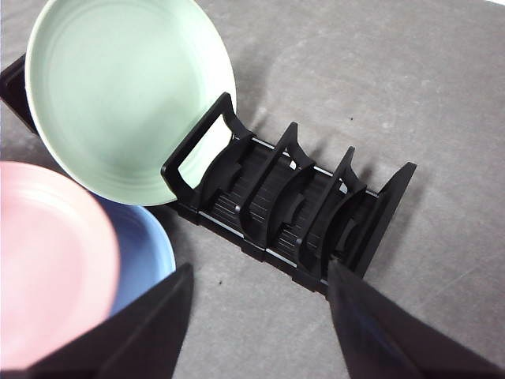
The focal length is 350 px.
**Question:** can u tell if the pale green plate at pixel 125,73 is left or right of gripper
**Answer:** Left.

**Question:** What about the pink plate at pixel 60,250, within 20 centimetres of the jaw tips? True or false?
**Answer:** False.

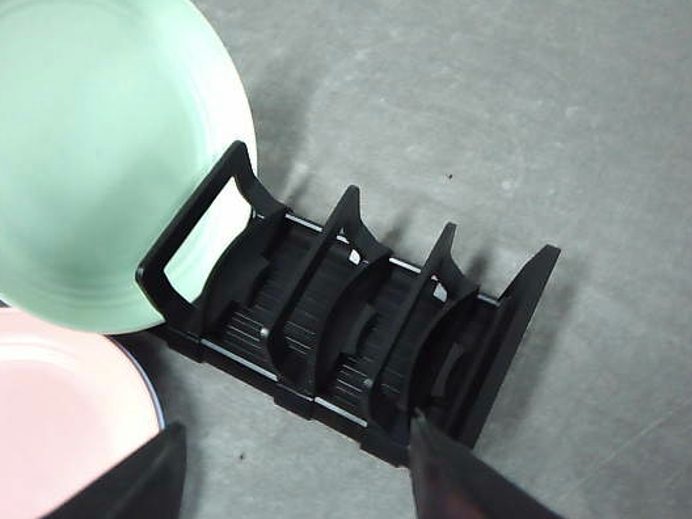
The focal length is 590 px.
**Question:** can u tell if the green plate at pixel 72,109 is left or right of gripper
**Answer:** Left.

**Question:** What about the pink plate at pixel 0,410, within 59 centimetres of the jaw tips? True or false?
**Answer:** True.

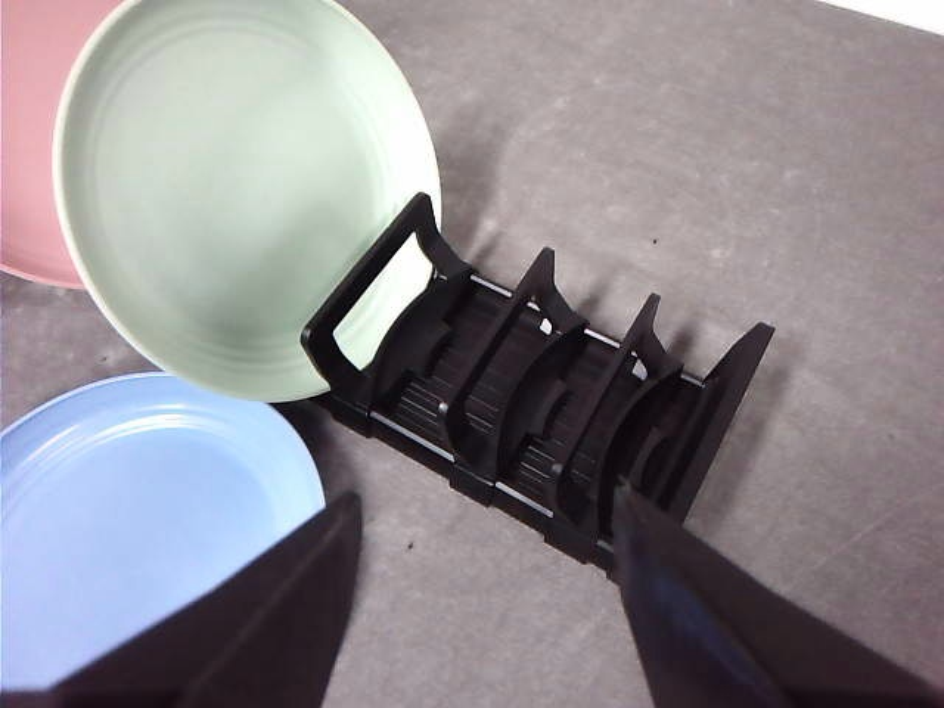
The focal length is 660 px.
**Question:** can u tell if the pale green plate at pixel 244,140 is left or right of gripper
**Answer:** Left.

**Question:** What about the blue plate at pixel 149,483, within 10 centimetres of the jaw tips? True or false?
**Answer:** False.

